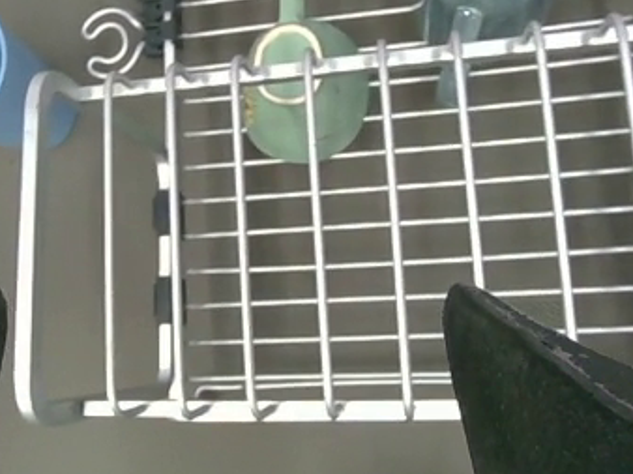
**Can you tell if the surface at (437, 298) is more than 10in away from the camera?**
yes

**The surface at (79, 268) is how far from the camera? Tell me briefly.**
Somewhere near 21.4in.

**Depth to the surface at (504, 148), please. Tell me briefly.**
I'd say 20.0in.

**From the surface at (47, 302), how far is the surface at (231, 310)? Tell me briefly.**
5.7in

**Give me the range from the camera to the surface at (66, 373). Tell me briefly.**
Around 21.2in.

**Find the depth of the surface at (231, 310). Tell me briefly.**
It's roughly 20.8in from the lens.

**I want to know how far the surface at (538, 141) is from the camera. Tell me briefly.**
Somewhere near 19.9in.

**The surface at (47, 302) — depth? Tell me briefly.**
Close to 21.5in.

